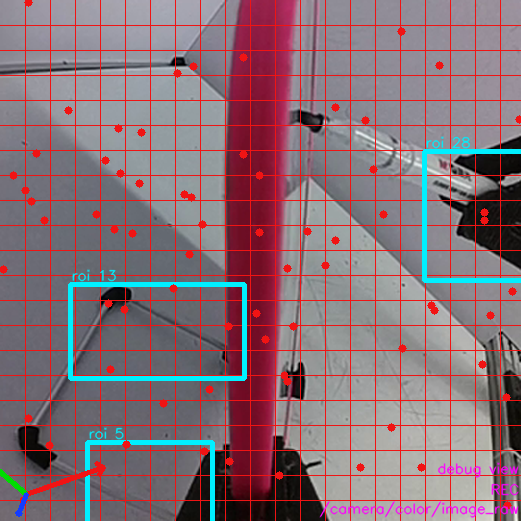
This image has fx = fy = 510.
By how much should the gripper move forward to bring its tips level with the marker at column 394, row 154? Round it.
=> roughly 6 cm
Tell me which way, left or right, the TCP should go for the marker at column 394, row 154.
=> right
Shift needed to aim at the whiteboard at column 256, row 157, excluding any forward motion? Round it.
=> left 0 cm, then up 7 cm
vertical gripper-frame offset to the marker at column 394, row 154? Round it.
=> up 5 cm
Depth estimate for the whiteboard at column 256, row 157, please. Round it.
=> roughly 5 cm
